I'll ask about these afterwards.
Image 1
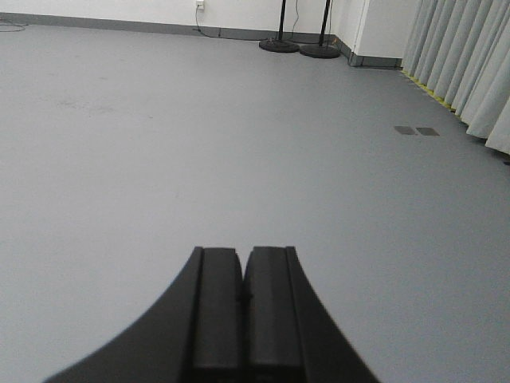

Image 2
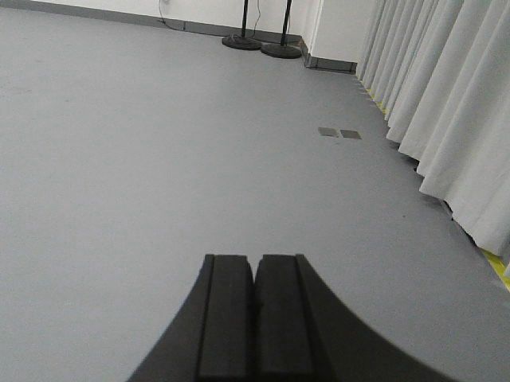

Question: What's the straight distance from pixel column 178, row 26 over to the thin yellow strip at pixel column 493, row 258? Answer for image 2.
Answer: Straight line: 3.45 m.

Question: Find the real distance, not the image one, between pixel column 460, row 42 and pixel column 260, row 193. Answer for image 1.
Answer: Roughly 1.81 m in a straight line.

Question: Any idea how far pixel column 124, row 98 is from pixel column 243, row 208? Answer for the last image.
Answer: Around 1.22 m.

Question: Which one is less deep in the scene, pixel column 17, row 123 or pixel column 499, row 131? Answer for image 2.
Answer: Looks like pixel column 499, row 131.

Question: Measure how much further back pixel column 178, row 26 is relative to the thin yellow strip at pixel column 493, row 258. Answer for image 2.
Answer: Around 2.43 m, I think.

